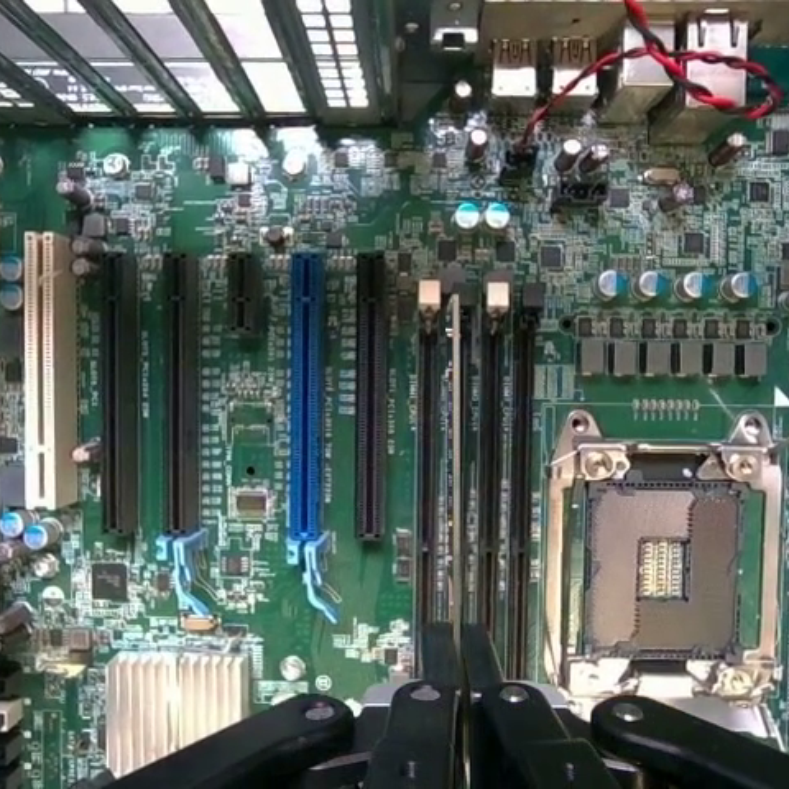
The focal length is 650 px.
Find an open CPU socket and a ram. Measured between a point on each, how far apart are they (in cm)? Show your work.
Open CPU socket: at (661, 567), depth ≈ 21.1 cm
Ram: at (457, 426), depth ≈ 20.6 cm
Offset across the image ≈ 8.2 cm
Depth offset = 21.1 - 20.6 = 0.5 cm
Straight-line distance = √(offset across the image² + depth offset²) = √(8.2² + 0.5²) = 8.2 cm
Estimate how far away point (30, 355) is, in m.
0.198
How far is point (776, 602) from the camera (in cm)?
21.1
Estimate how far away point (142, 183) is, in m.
0.211
